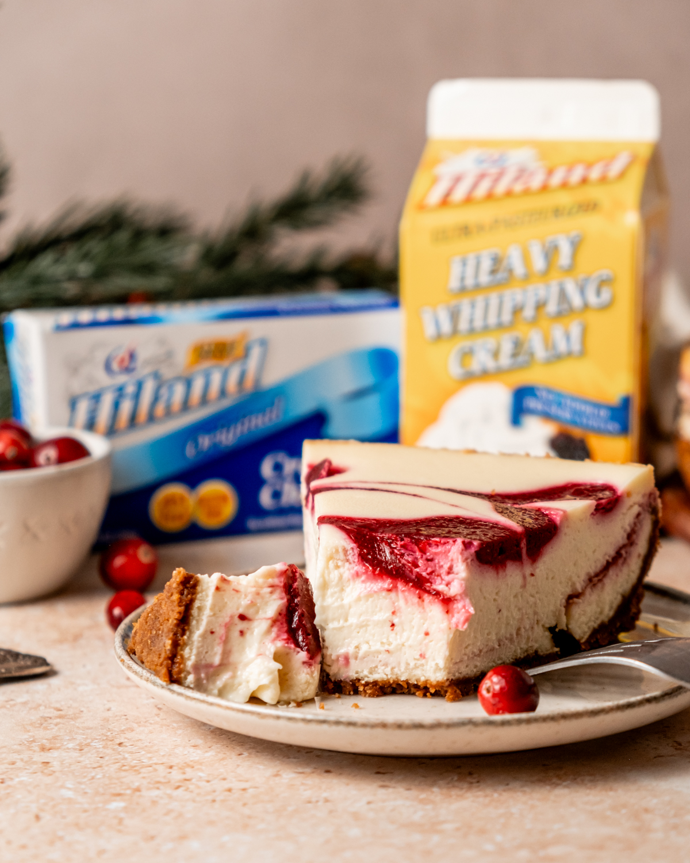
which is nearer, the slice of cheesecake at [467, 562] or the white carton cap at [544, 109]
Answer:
The slice of cheesecake.
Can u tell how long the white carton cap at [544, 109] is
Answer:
7.1 cm.
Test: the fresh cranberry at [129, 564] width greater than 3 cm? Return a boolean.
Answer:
False
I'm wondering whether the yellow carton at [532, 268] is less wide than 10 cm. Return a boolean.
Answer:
True
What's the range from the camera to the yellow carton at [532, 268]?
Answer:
47.1 cm.
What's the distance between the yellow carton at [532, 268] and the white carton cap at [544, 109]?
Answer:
5.2 cm.
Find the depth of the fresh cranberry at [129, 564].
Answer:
44.9 cm.
